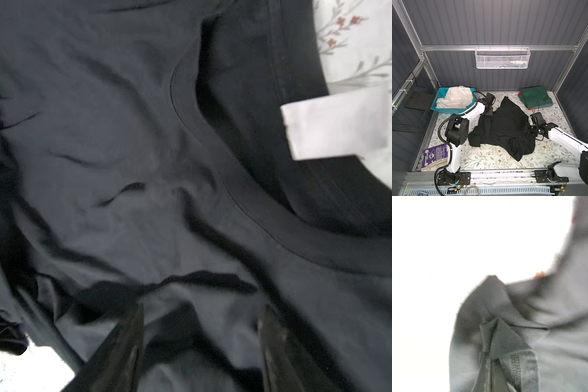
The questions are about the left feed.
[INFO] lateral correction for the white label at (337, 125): Right
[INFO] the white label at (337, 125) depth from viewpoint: 125 millimetres
